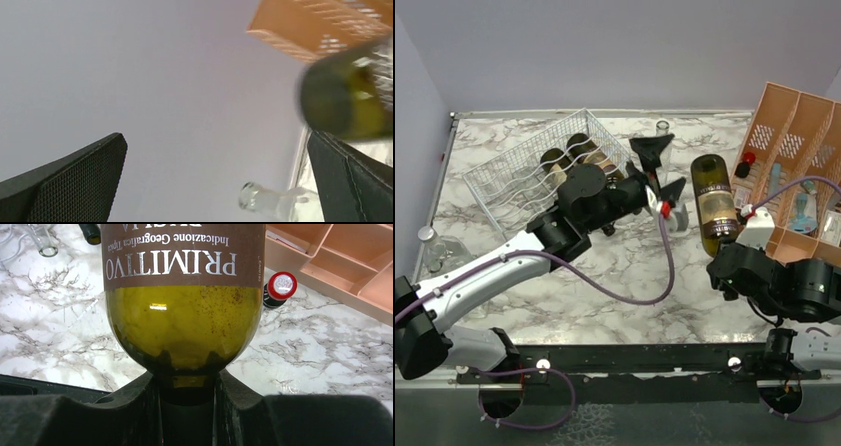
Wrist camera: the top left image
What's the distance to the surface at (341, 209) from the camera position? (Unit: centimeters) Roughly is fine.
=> ~11 centimeters
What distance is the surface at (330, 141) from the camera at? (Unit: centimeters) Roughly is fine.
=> ~12 centimeters
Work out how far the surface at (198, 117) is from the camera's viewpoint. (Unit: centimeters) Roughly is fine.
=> ~68 centimeters
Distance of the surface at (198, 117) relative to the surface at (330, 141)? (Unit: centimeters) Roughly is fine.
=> ~55 centimeters
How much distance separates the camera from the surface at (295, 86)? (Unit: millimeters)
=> ~768 millimeters
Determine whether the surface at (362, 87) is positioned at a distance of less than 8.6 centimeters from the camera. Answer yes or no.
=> no
